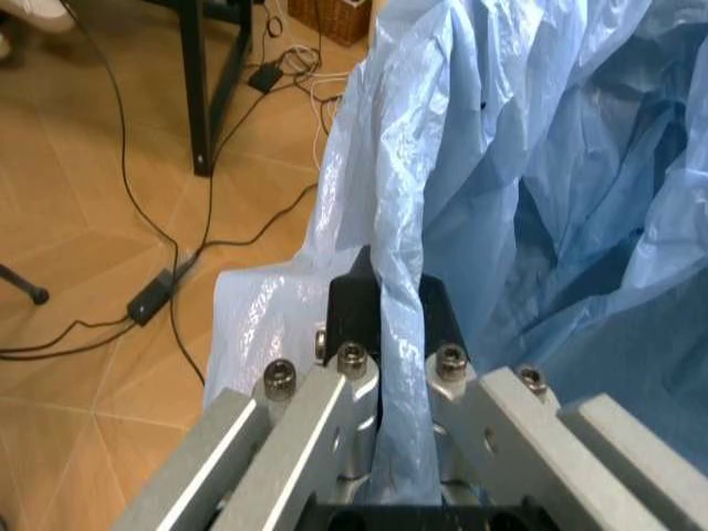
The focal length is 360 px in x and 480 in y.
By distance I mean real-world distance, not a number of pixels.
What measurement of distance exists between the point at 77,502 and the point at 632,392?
3.072 ft

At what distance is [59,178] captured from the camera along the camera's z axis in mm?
1106

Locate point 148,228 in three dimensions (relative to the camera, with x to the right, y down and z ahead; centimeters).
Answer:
(-62.3, -9.2, 108.1)

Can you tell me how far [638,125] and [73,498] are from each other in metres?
0.981

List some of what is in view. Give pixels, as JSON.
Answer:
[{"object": "blue liner", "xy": [531, 178]}]

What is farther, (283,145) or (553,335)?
(283,145)

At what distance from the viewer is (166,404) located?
84.5cm

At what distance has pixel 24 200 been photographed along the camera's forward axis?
1042 millimetres

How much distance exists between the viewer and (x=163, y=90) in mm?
1428

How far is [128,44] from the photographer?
5.031 ft

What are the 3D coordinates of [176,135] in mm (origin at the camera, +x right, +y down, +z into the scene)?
(-654, -368, 1311)

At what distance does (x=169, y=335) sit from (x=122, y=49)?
1131 millimetres

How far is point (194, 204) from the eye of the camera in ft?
3.817

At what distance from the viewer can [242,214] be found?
3.888 ft

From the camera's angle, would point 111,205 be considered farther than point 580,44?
Yes

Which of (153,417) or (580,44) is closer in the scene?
(580,44)

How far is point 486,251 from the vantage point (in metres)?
0.172

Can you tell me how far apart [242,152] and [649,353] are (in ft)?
4.412
